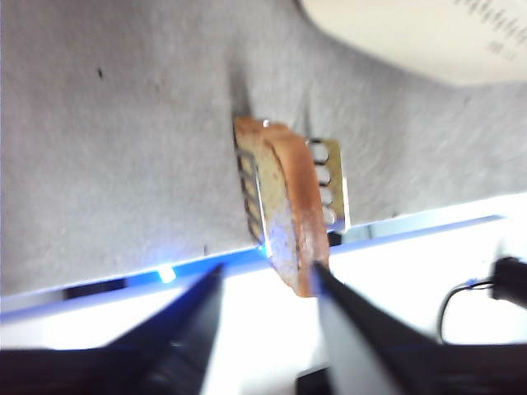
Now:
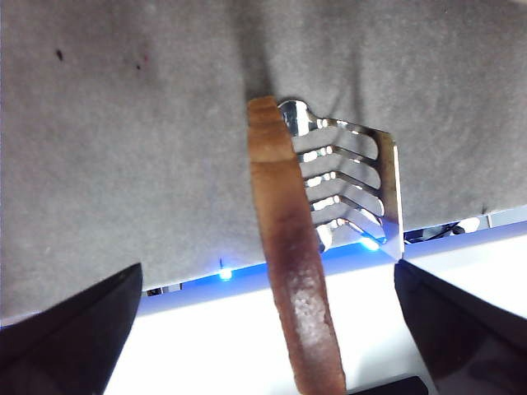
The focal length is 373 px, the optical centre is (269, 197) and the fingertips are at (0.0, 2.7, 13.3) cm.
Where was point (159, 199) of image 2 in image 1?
[162, 191]
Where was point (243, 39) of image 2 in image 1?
[232, 76]
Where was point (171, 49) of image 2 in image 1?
[182, 78]
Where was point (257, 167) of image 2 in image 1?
[273, 138]
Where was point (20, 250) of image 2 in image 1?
[39, 229]
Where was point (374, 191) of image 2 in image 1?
[324, 184]
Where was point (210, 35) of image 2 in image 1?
[210, 70]
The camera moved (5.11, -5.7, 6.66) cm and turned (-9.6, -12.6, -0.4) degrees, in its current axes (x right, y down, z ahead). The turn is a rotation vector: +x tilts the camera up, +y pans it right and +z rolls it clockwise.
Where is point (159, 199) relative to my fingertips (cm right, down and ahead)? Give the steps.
Same point in image 1: (162, 191)
Lens distortion: small
Corrected for the turn = (162, 191) rotated by (9.6, 12.6, 0.4) degrees = (246, 128)
Parallax in x = 246 - 159 = 87 px
Pixels from centre = 246 - 269 = -23 px
Depth = (focal length * move right - pixels from centre * move ahead) / parallax = (373 * 5.11 - (-23) * 6.66) / 87 = (1906.03 - (-153.18)) / 87 = 2059.21 / 87 = 23.7 cm
Right of the camera = (x - centre x) * depth / focal length = (159 - 269) * 23.7 / 373 = -7.0 cm
Down from the camera = (y - centre y) * depth / focal length = (199 - 197) * 23.7 / 373 = 0.1 cm
Offset = (right, down, depth) - fingertips = (-7.0, 0.1, 23.7) - (0.0, 2.7, 13.3) = (-7.0, -2.6, 10.4) cm
Between the fingers? no
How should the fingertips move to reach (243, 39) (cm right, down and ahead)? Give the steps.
Same point in image 1: (232, 76)
Lens distortion: small
Corrected for the turn = (232, 76) rotated by (9.6, 12.6, 0.4) degrees = (316, 2)
Parallax in x = 316 - 243 = 73 px
Pixels from centre = 316 - 269 = 47 px
Depth = (focal length * move right - pixels from centre * move ahead) / parallax = (373 * 5.11 - 47 * 6.66) / 73 = (1906.03 - 313.02) / 73 = 1593.01 / 73 = 21.8 cm
Right of the camera = (x - centre x) * depth / focal length = (243 - 269) * 21.8 / 373 = -1.5 cm
Down from the camera = (y - centre y) * depth / focal length = (39 - 197) * 21.8 / 373 = -9.2 cm
Offset = (right, down, depth) - fingertips = (-1.5, -9.2, 21.8) - (0.0, 2.7, 13.3) = (-1.5, -11.9, 8.5) cm
Between the fingers? no
